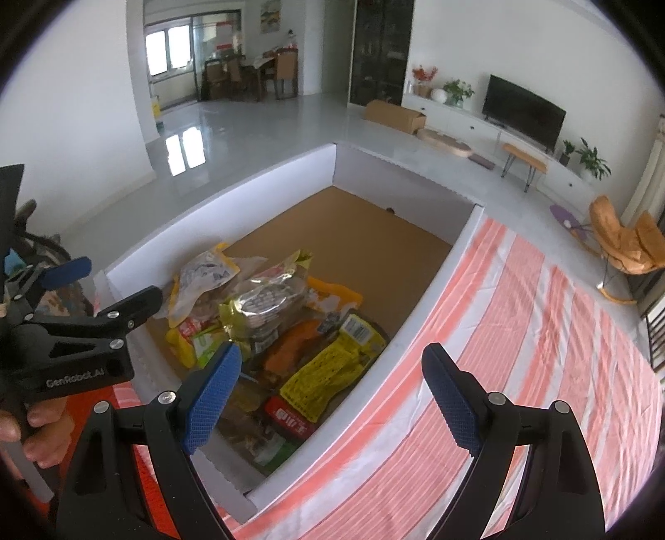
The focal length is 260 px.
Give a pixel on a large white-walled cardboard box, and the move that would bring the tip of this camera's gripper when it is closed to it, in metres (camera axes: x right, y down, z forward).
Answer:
(432, 291), offset (0.088, -0.022, 0.080)

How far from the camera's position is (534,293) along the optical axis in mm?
340

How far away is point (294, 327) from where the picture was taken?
26.9 cm

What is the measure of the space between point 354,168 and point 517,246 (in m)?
0.362

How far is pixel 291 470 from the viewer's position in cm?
11.9

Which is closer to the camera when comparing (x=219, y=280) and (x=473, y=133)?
(x=219, y=280)

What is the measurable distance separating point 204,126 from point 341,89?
7.781 ft

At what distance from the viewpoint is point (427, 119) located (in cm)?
234.7

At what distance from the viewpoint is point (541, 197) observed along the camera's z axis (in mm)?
1797

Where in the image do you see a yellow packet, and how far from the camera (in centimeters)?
(333,374), 22.8 centimeters

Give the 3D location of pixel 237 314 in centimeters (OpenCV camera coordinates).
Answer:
(-7.9, 3.4, 21.0)

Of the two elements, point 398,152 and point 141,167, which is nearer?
point 141,167

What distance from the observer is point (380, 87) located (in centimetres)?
253.9

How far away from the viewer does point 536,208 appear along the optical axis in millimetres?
1639

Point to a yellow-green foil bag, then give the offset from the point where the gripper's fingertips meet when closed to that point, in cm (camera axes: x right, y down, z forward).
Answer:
[266,308], offset (-5.6, -0.7, 9.1)

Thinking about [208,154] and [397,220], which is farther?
[208,154]

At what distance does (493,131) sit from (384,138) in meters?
1.165

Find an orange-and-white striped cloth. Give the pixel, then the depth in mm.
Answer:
(520, 353), 270 mm

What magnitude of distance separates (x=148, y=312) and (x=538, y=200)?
273.2 cm

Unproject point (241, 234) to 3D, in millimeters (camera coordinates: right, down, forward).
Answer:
(-136, -62, 379)

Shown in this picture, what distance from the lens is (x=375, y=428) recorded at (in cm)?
22.1
